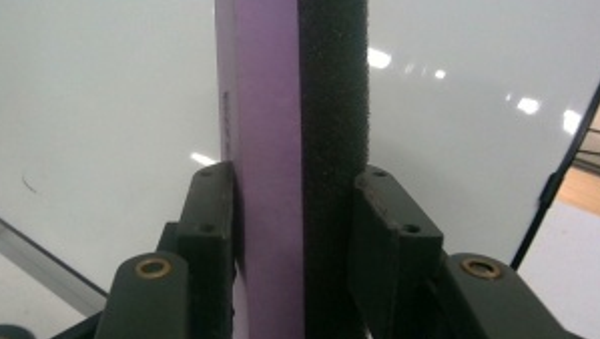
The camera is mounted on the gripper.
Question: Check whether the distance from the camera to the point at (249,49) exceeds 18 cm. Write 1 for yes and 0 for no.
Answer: 0

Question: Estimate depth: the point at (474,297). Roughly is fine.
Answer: Approximately 7 cm.

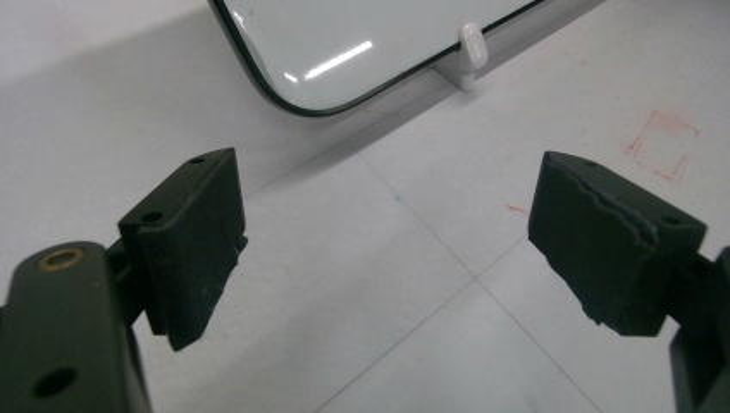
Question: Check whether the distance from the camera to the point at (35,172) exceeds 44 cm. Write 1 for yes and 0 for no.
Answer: 0

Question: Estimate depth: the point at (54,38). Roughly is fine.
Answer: Approximately 23 cm.

